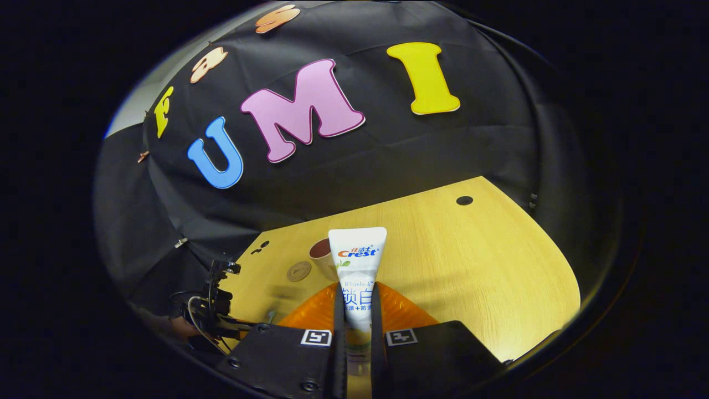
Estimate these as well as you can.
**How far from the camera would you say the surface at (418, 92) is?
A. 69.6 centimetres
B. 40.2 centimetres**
B

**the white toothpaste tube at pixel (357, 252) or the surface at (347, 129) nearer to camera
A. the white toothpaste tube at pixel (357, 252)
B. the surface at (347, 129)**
A

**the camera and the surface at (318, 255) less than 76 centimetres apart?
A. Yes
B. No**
A

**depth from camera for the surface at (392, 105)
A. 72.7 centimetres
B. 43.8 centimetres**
B

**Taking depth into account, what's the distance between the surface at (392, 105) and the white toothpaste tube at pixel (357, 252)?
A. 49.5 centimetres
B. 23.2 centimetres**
A

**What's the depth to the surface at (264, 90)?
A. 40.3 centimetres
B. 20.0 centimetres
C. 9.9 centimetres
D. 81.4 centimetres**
A

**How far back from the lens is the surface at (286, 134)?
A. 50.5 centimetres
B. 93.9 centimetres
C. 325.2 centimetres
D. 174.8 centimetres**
A

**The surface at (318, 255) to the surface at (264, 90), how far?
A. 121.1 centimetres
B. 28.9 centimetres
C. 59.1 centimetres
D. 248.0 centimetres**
C

